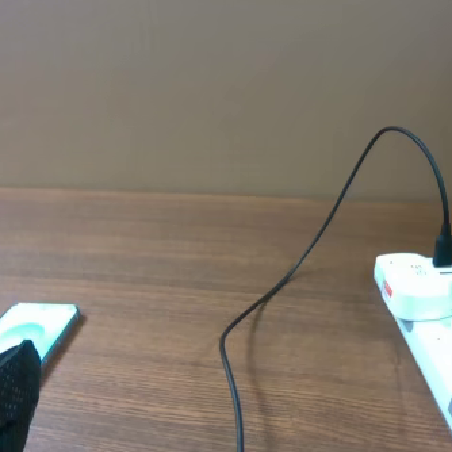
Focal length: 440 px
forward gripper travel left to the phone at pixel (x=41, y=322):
23.4 centimeters.
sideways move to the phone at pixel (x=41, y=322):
Left: 18.7 centimeters.
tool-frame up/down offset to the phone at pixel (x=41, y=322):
Down: 18.1 centimeters.
